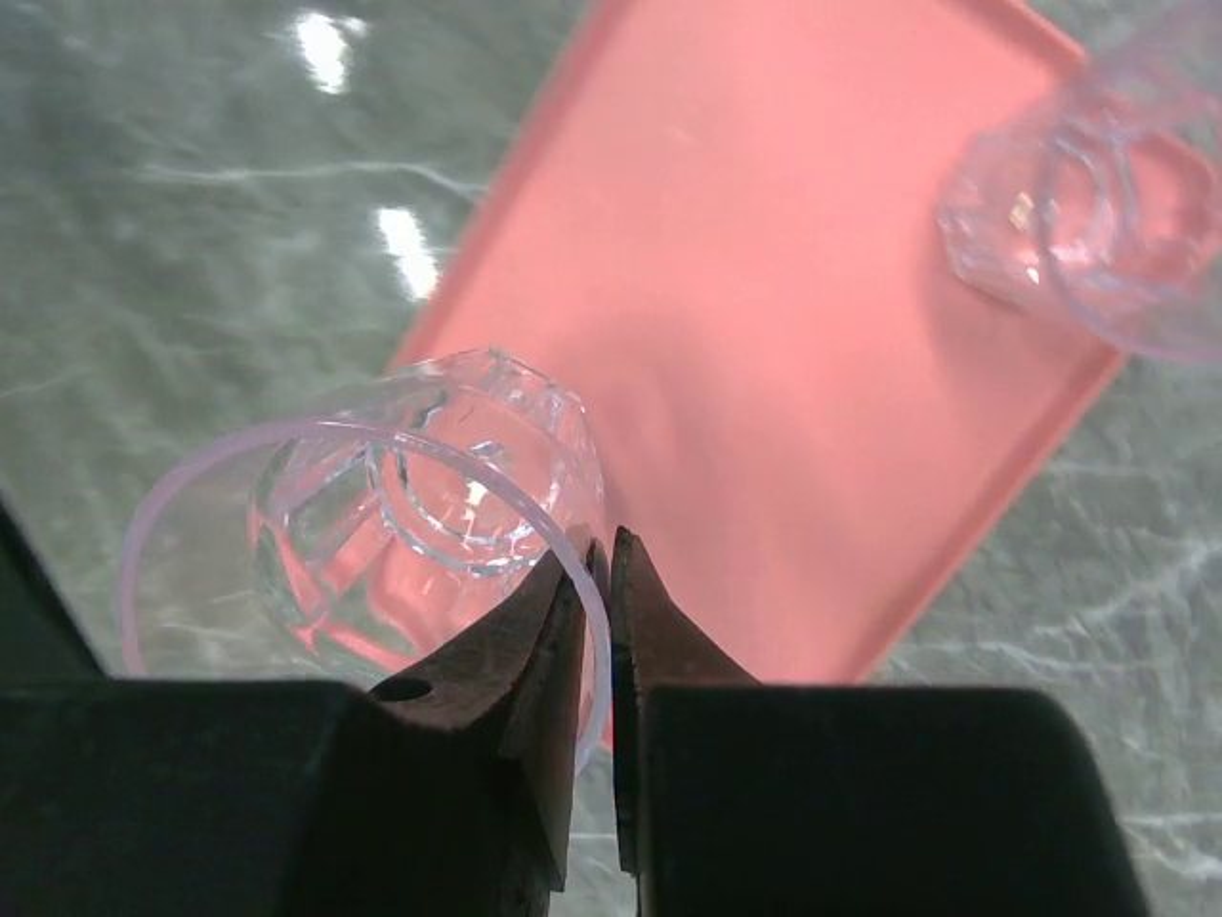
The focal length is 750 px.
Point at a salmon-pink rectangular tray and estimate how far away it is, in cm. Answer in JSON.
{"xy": [701, 243], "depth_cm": 27.0}
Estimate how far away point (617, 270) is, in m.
0.27
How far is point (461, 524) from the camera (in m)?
0.21
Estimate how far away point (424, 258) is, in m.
0.28
